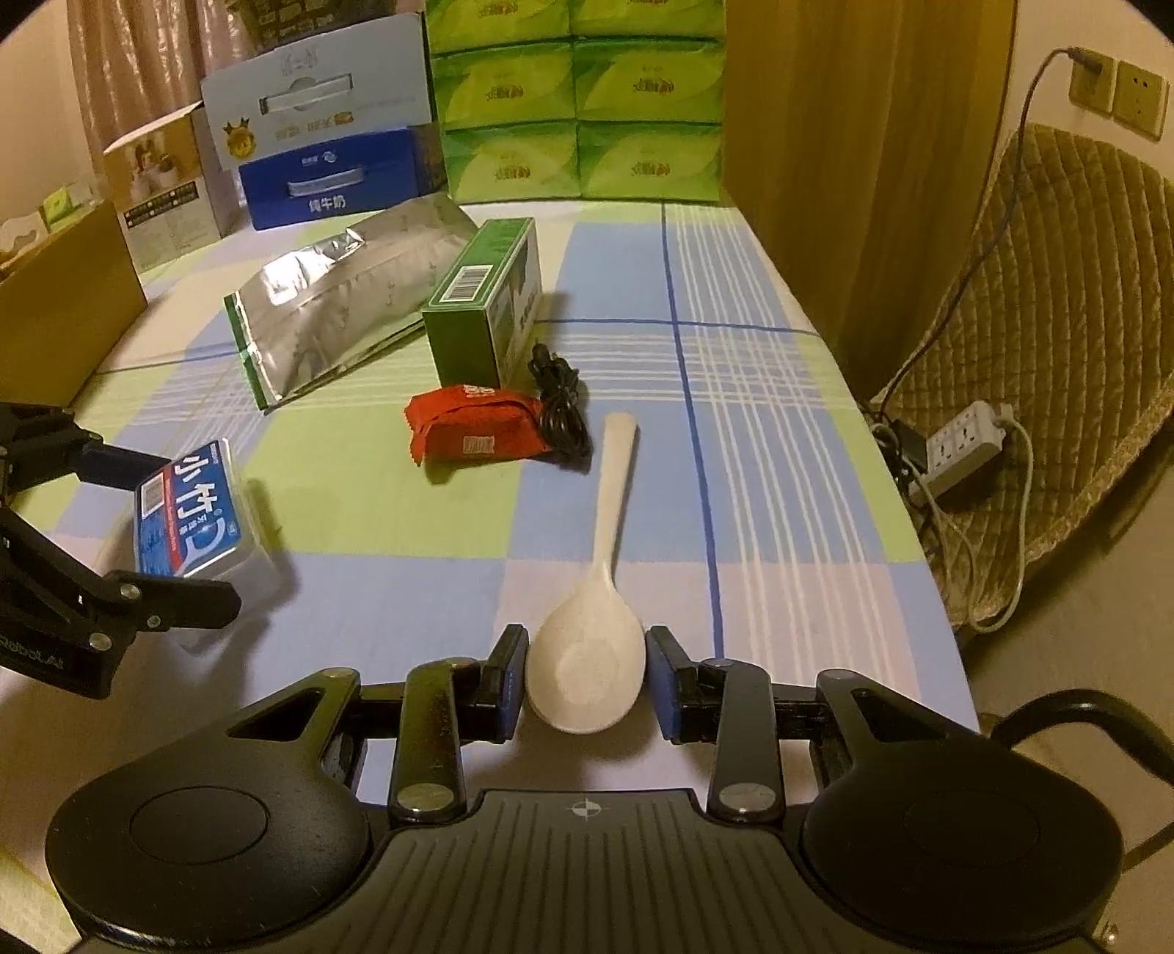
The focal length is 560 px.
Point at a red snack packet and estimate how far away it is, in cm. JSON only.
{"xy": [462, 422], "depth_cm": 22.9}
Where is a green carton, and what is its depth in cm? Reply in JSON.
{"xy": [503, 84], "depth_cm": 38.9}
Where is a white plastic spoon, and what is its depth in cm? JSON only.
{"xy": [585, 664], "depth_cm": 14.1}
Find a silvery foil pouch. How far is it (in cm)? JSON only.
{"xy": [332, 303], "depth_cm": 28.4}
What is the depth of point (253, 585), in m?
0.18
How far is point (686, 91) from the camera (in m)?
0.38
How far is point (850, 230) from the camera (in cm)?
69.1
